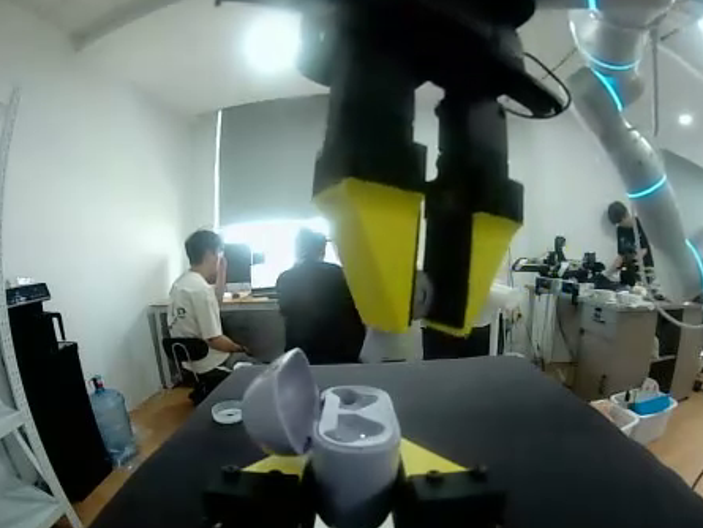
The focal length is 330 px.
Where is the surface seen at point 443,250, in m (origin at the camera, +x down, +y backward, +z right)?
(-0.005, -0.107, 0.030)

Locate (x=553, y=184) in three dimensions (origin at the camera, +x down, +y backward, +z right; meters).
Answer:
(-0.836, -2.708, 1.911)

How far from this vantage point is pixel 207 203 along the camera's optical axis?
2873 millimetres

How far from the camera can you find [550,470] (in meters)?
0.278

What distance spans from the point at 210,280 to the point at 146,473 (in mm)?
1639

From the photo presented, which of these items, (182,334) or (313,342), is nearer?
(182,334)

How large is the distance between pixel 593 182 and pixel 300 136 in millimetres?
2852

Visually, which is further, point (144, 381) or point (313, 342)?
point (144, 381)

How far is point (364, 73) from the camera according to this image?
3.47 inches

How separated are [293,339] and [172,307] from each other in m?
0.720

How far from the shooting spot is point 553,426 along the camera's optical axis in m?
0.378

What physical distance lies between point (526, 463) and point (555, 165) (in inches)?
126.38

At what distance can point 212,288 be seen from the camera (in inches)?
65.55

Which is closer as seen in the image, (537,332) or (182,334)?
(182,334)

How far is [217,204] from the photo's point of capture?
9.405 feet

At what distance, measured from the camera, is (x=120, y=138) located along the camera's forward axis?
6.136 ft

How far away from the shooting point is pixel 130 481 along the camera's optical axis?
0.272 meters

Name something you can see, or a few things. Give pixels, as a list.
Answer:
- open earbud case [342, 438]
